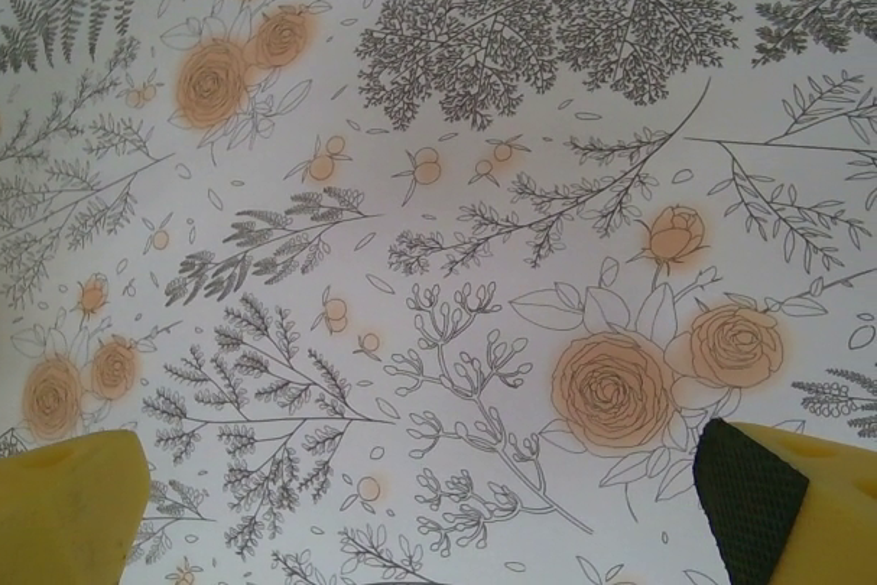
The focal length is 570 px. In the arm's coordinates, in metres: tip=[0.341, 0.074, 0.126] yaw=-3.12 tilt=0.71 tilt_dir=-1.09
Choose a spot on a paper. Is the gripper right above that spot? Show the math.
Paper: pixel (412, 205)
Where the gripper would land: (538, 395)
Gap right in the image ≈ -0.045 m
Gap up in the image ≈ 0.072 m
Image right, in the arm's axes = (cos(yaw), sin(yaw)) = (cos(-3.12), sin(-3.12)) = (-1.000, -0.022)
Image up, in the arm's axes = (-sin(yaw), cos(yaw)) = (0.022, -1.000)
Move = gap right × image right + gap up × image up = -0.045 × (-1.000, -0.022) + 0.072 × (0.022, -1.000) = (0.047, -0.071) m
New position = tip + move = (0.341, 0.074) + (0.047, -0.071) = (0.388, 0.003) m
Length of the move = √(0.047² + (-0.071)²) = 0.085 m
Lined up (within 0.02 m)? 0.085 ≥ 0.02, so no
